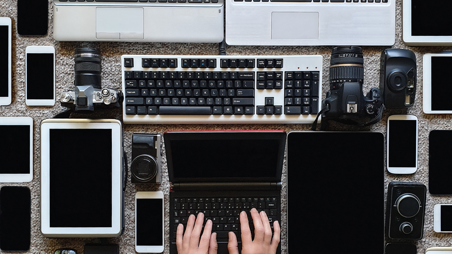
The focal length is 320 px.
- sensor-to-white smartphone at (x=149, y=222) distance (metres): 0.71
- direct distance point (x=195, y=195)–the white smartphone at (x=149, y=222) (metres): 0.12
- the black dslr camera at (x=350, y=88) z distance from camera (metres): 0.65
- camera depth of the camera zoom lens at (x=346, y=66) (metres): 0.66
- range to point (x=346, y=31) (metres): 0.70
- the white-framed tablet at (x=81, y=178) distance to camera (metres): 0.68
